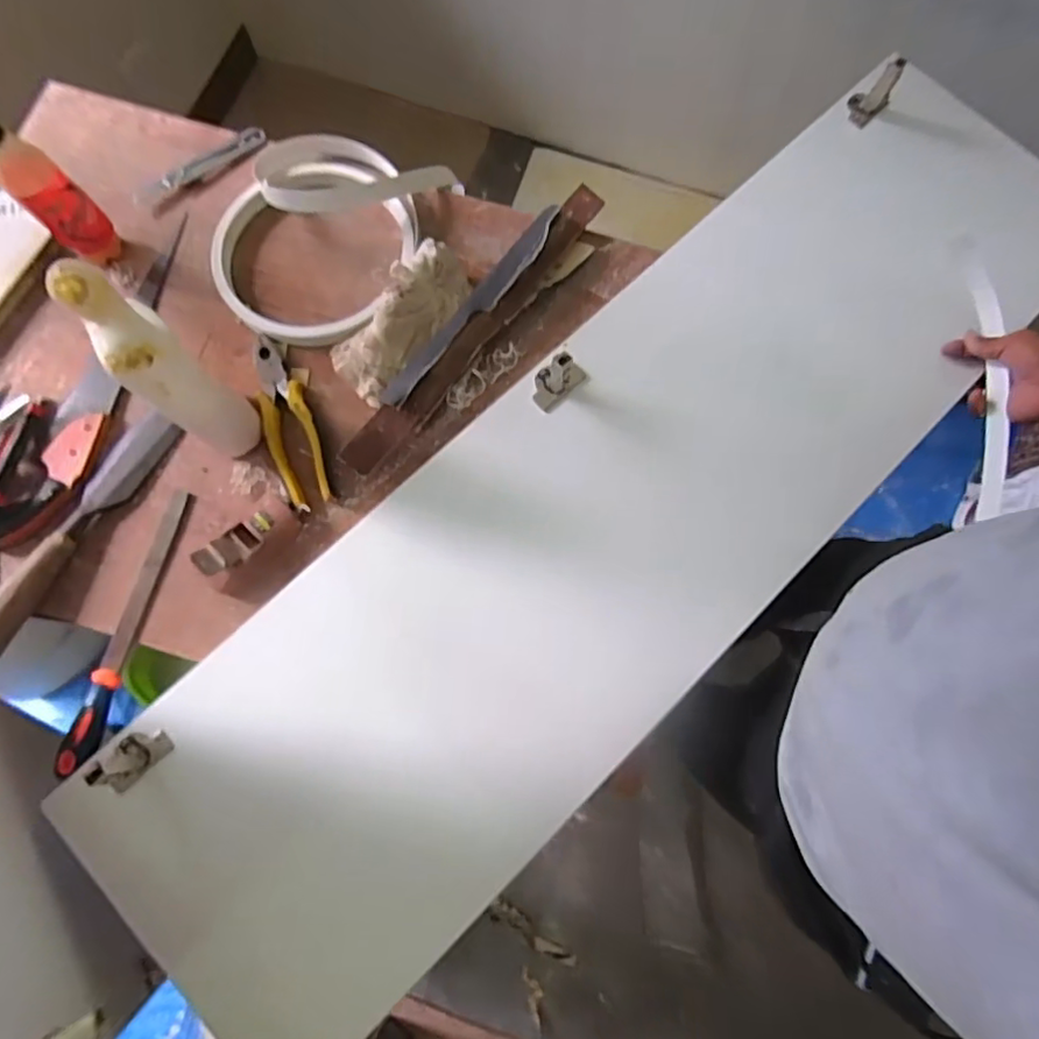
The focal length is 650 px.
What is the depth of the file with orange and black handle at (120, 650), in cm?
66.6
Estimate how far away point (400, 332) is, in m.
0.705
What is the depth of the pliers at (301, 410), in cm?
71.1
